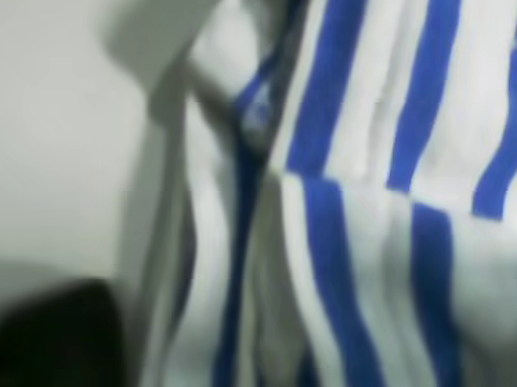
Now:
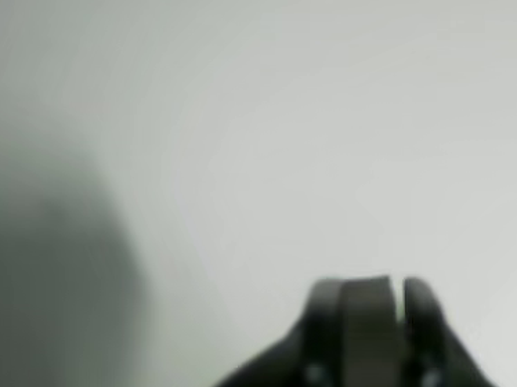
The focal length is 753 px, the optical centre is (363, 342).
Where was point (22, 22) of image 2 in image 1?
out of view
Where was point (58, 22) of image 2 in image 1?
out of view
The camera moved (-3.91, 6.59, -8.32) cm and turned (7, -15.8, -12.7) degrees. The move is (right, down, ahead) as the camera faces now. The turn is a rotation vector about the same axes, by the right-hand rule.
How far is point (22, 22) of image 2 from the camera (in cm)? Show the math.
In image 1: out of view, so can't triangulate
Depth by eye ≈ 20.8 cm
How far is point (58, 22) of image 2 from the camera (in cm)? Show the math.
In image 1: out of view, so can't triangulate
Depth by eye ≈ 20.9 cm
